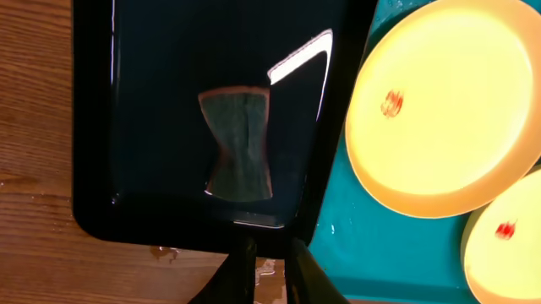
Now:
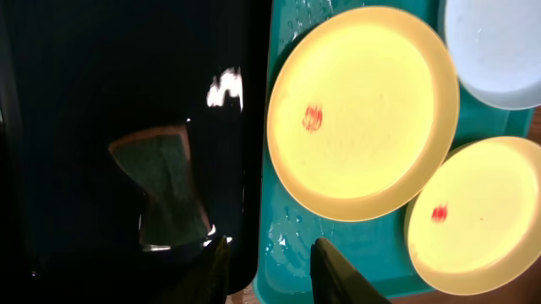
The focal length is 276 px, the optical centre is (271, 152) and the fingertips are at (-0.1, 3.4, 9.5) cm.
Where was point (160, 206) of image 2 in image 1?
[233, 161]
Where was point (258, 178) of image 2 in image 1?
[330, 152]
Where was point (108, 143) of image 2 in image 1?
[198, 92]
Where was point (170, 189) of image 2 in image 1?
[246, 146]
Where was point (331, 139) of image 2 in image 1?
[407, 129]
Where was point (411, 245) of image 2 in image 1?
[466, 256]
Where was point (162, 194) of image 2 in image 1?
[239, 150]
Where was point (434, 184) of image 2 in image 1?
[508, 197]
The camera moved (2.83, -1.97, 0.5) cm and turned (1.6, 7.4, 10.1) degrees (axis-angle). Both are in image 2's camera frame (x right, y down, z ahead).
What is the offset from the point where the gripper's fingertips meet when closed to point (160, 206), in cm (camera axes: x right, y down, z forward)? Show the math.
Same point in image 1: (233, 161)
Lens distortion: small
With the camera's turn undone = (233, 161) rotated by (-1.6, -7.4, -10.1) degrees = (199, 179)
Disparity in x = 199 - 160 = 39 px
Pixels from centre = 199 - 271 = -72 px
Depth = (focal length × move right - pixels from centre × move ahead) / disparity = (276 × 2.83 - (-72) × 0.5) / 39 = (781.08 - (-36)) / 39 = 817.08 / 39 = 21.0 cm
Right of the camera = (x - centre x) × depth / focal length = (160 - 271) × 21.0 / 276 = -8.4 cm
Down from the camera = (y - centre y) × depth / focal length = (206 - 152) × 21.0 / 276 = 4.1 cm
Offset = (right, down, depth) - fingertips = (-8.4, 4.1, 21.0) - (-0.1, 3.4, 9.5) = (-8.3, 0.7, 11.5) cm
Between the fingers? no
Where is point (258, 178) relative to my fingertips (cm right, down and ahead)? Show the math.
Same point in image 1: (330, 152)
Lens distortion: small
With the camera's turn undone = (330, 152) rotated by (-1.6, -7.4, -10.1) degrees = (293, 153)
Disparity in x = 293 - 258 = 35 px
Pixels from centre = 293 - 271 = 22 px
Depth = (focal length × move right - pixels from centre × move ahead) / disparity = (276 × 2.83 - 22 × 0.5) / 35 = (781.08 - 11) / 35 = 770.08 / 35 = 22.0 cm
Right of the camera = (x - centre x) × depth / focal length = (258 - 271) × 22.0 / 276 = -1.0 cm
Down from the camera = (y - centre y) × depth / focal length = (178 - 152) × 22.0 / 276 = 2.1 cm
Offset = (right, down, depth) - fingertips = (-1.0, 2.1, 22.0) - (-0.1, 3.4, 9.5) = (-0.9, -1.3, 12.5) cm
Between the fingers? no
